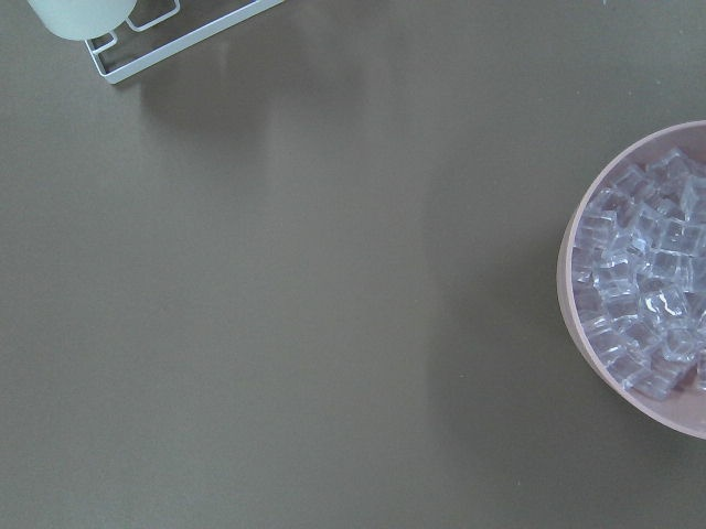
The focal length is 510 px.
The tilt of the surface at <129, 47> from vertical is 84 degrees.
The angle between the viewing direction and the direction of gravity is 7 degrees.
